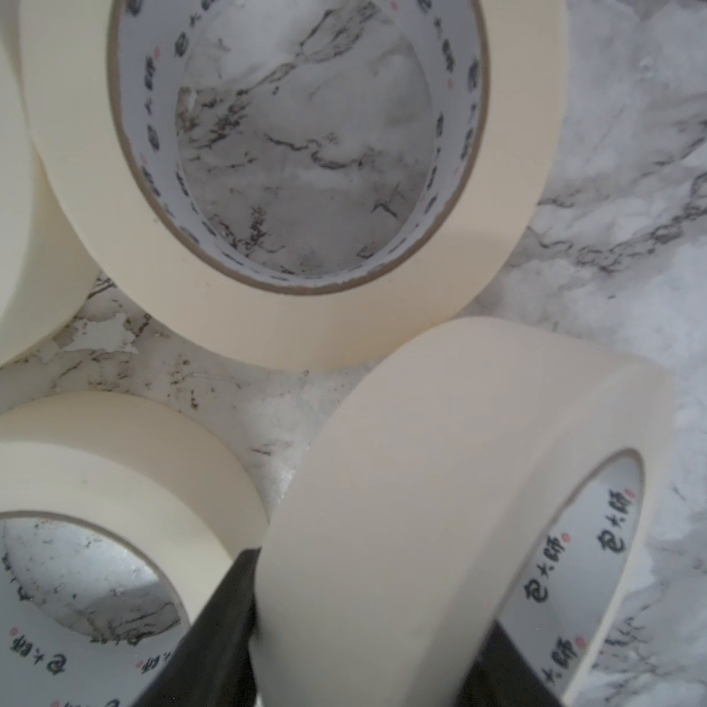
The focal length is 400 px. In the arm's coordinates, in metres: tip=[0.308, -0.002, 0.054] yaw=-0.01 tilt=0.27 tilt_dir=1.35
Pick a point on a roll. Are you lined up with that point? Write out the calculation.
Roll: at (105, 52)
Where the gripper would land: (326, 474)
Error right in the image: about -0.047 m
Error up in the image: about 0.108 m
Image right, in the arm's axes = (cos(yaw), sin(yaw)) = (cos(-0.01), sin(-0.01)) = (1.000, -0.010)
Image up, in the arm's axes = (-sin(yaw), cos(yaw)) = (0.010, 1.000)
Move = error right * image right + error up * image up = -0.047 * (1.000, -0.010) + 0.108 * (0.010, 1.000) = (-0.046, 0.108) m
New position = tip + move = (0.308, -0.002) + (-0.046, 0.108) = (0.262, 0.106) m
Length of the move = sqrt((-0.046)^2 + 0.108^2) = 0.117 m
Lined up (within 0.02 m)? 0.117 >= 0.02, so no
